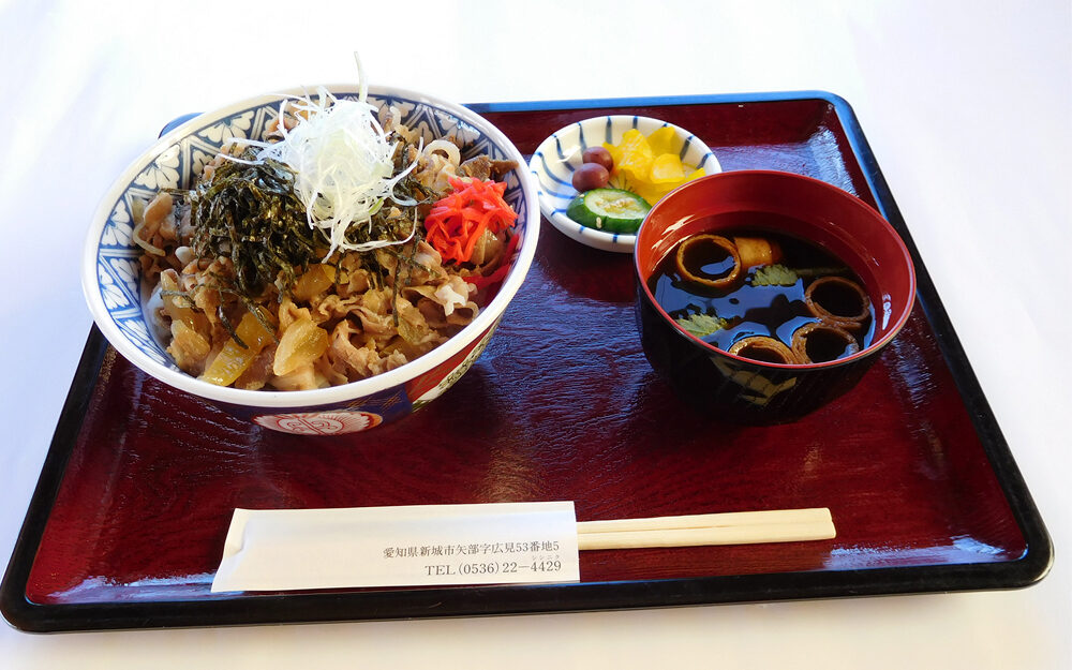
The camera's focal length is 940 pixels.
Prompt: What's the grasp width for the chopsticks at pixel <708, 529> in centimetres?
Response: 1.0

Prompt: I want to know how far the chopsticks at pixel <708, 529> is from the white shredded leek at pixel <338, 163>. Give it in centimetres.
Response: 18.4

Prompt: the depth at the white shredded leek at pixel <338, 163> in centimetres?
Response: 33.6

